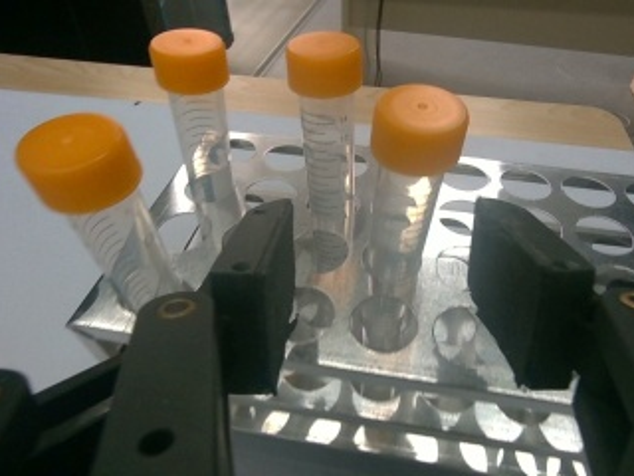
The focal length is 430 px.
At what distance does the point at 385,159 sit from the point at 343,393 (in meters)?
0.057

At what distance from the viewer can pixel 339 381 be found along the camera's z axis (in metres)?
0.111

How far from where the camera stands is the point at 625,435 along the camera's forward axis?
2.37 inches

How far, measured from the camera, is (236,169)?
173 millimetres

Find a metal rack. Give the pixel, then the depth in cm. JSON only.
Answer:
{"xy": [629, 209], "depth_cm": 14.6}

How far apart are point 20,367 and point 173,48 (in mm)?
160

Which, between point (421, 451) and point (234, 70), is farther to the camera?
point (234, 70)

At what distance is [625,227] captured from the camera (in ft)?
0.461

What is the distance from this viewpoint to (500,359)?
0.104 metres

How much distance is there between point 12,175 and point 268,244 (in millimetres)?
286

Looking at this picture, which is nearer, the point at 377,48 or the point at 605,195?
the point at 605,195

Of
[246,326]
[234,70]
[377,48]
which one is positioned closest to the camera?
[246,326]

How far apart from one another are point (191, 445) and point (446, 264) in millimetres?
102

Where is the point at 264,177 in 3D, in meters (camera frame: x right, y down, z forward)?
(-0.020, -0.023, 0.166)

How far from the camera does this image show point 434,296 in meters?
0.123

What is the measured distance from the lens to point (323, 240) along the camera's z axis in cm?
14.1

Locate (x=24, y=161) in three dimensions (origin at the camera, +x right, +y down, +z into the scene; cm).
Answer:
(-5.6, -1.5, 8.8)

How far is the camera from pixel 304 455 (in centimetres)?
16.3
